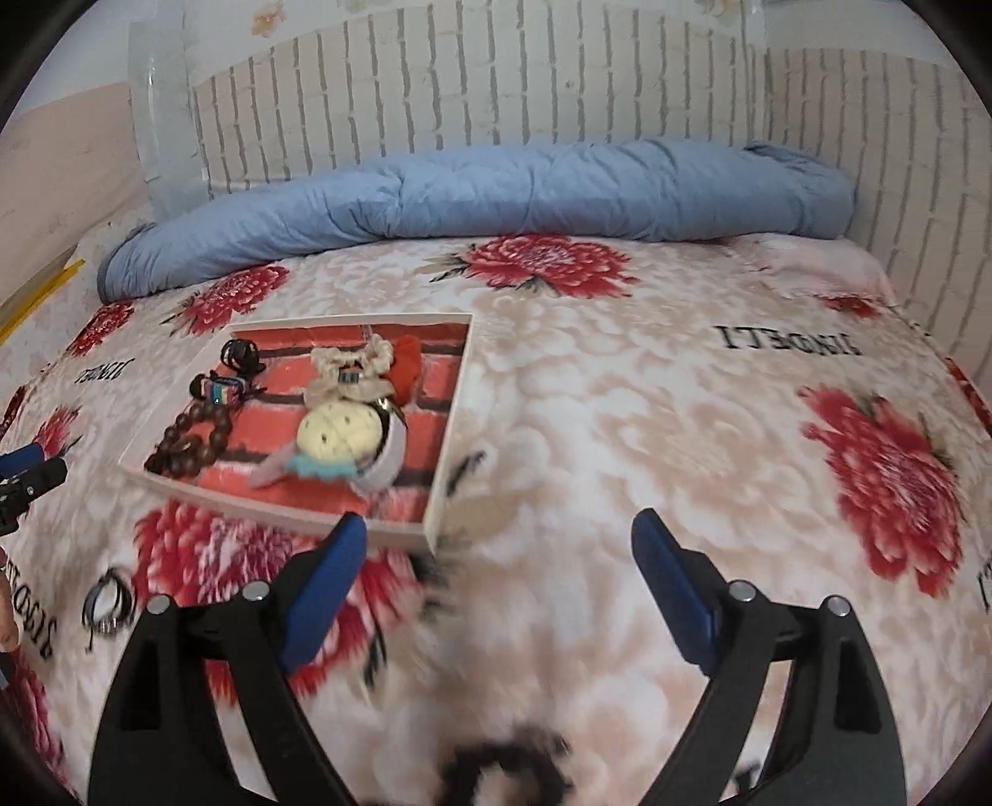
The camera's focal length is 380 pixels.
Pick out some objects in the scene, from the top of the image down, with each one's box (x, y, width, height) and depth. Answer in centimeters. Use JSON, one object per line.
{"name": "blue rolled quilt", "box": [98, 140, 756, 162], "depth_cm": 58.2}
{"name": "white shallow box", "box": [118, 313, 355, 239], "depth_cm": 20.8}
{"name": "beige scrunchie", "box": [303, 334, 92, 75], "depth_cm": 27.9}
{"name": "red scrunchie", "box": [382, 335, 40, 72], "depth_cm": 30.5}
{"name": "brown bead bracelet", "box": [144, 401, 88, 76], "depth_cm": 25.8}

